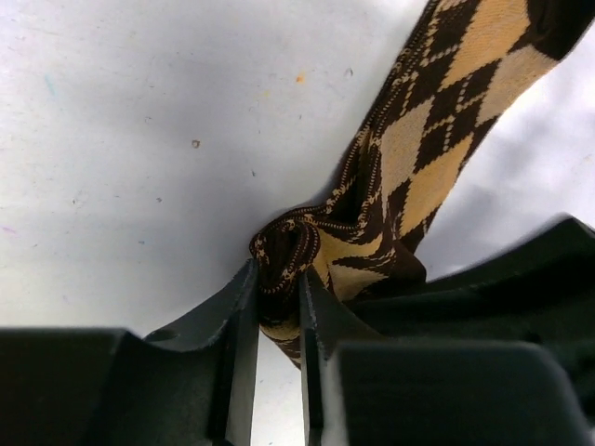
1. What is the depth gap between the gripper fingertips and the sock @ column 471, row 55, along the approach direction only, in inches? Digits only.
3.0
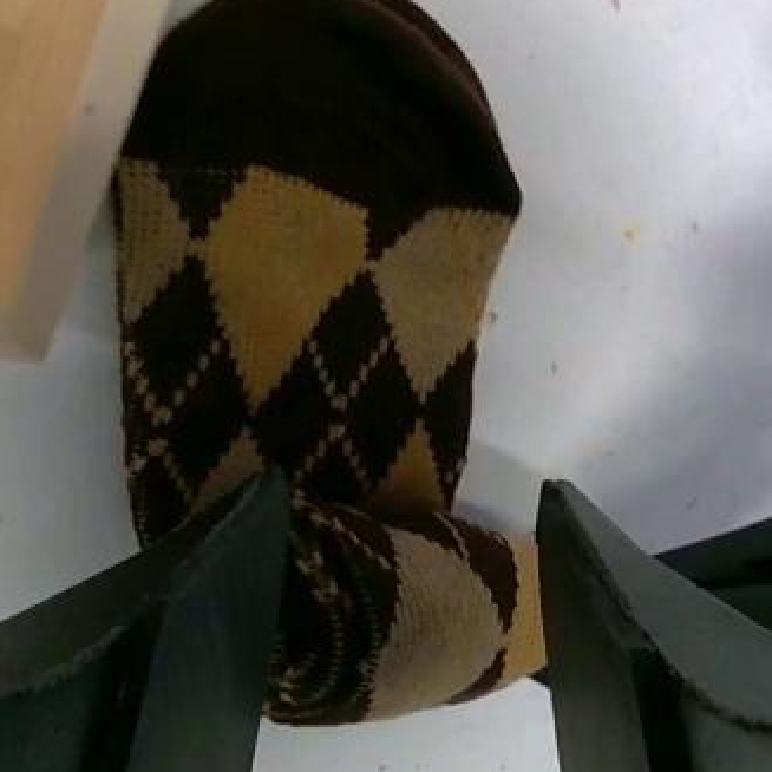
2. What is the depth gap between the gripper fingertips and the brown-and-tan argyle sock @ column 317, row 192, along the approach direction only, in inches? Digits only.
2.2
